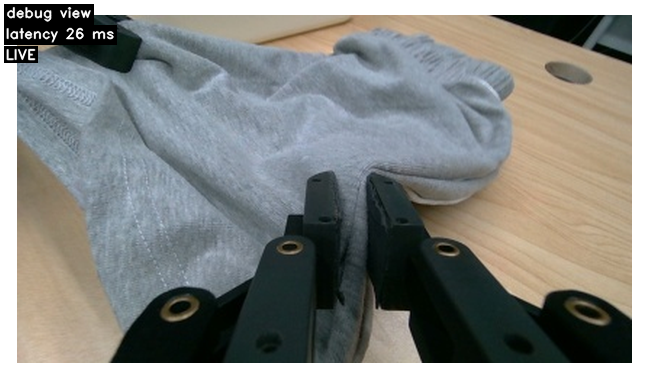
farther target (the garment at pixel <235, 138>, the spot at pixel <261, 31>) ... the spot at pixel <261, 31>
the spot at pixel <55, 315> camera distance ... 154 millimetres
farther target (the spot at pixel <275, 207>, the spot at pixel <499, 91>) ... the spot at pixel <499, 91>
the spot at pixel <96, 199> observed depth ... 109 millimetres
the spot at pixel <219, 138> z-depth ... 148 millimetres
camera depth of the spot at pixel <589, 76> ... 355 millimetres
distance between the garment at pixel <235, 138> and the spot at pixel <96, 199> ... 66 millimetres
